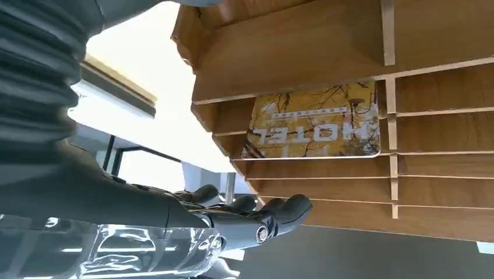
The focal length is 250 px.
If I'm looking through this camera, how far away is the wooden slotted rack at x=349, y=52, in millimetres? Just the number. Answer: 105
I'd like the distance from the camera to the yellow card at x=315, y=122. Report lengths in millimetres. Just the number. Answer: 100
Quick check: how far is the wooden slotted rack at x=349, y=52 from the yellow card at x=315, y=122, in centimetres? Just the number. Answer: 3
